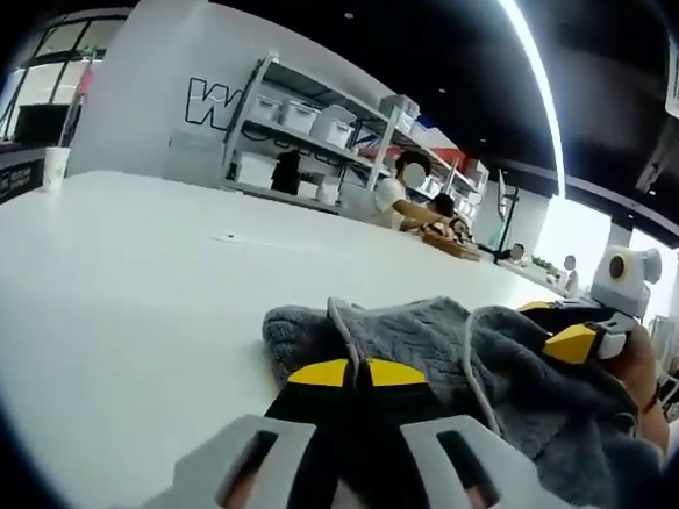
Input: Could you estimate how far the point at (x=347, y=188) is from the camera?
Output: 2.01 m.
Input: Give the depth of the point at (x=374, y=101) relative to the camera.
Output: 2.88 m.
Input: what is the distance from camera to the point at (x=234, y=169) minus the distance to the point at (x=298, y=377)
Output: 1.96 m.
